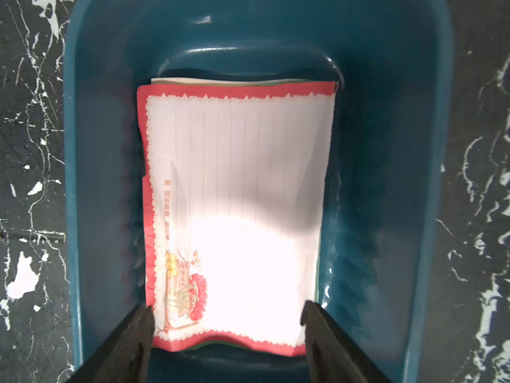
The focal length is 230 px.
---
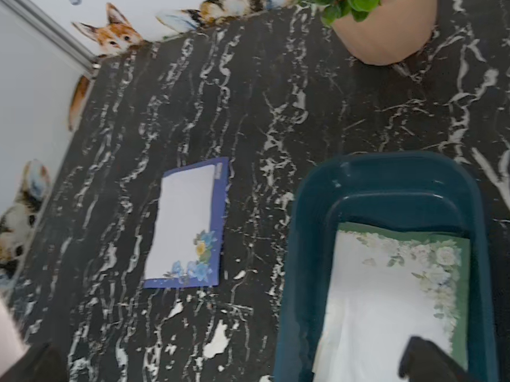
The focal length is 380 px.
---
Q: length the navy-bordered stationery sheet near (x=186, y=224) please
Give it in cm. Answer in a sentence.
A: I make the navy-bordered stationery sheet near (x=186, y=224) about 16.4cm.
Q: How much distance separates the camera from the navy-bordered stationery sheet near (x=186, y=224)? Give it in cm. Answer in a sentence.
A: The depth is 53.5cm.
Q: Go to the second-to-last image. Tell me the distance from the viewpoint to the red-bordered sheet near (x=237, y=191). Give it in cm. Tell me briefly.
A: Estimated at 15.0cm.
